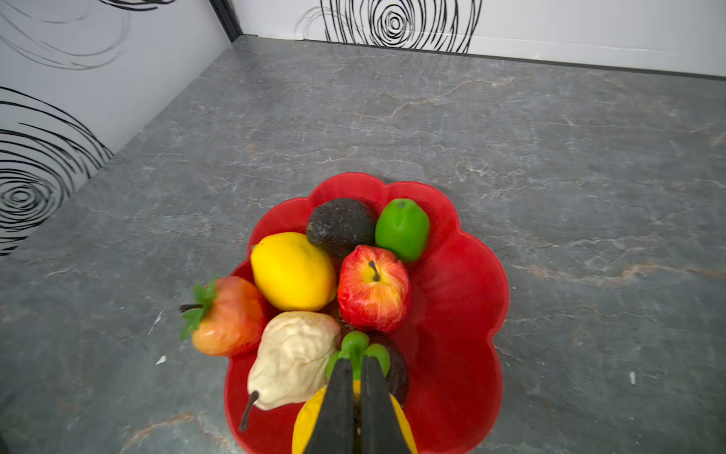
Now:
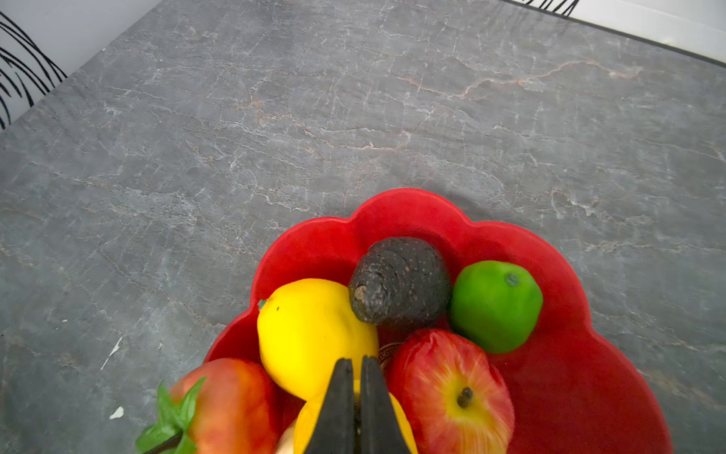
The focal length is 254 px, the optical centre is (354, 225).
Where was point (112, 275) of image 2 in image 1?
[153, 273]
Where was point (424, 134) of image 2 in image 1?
[366, 145]
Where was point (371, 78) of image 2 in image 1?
[328, 116]
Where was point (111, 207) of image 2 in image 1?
[151, 230]
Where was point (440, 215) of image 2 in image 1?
[367, 185]
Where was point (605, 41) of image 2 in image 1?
[487, 65]
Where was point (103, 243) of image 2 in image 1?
[146, 253]
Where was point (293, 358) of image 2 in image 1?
[272, 270]
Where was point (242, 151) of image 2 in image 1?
[241, 178]
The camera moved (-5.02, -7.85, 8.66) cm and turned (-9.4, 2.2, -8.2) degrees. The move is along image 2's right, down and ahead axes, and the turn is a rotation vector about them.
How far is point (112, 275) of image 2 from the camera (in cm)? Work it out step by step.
In image 1: (153, 273)
Lens distortion: small
Corrected for the turn = (153, 273) rotated by (9.4, -2.2, 8.2) degrees = (136, 201)
Shift in y = 201 - 275 = -74 px
Pixels from centre = 201 - 225 = -24 px
Depth = (focal length × move down - pixels from centre × move ahead) / shift = (254 × (-7.85) - (-24) × 8.66) / (-74) = (-1993.9 - (-207.84)) / (-74) = -1786.06 / (-74) = 24.1 cm
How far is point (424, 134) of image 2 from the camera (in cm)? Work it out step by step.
In image 1: (366, 145)
Lens distortion: small
Corrected for the turn = (366, 145) rotated by (9.4, -2.2, 8.2) degrees = (372, 99)
Shift in x = 372 - 424 = -52 px
Pixels from centre = 372 - 354 = 18 px
Depth = (focal length × move right - pixels from centre × move ahead) / shift = (254 × (-5.02) - 18 × 8.66) / (-52) = (-1275.08 - 155.88) / (-52) = -1430.96 / (-52) = 27.5 cm
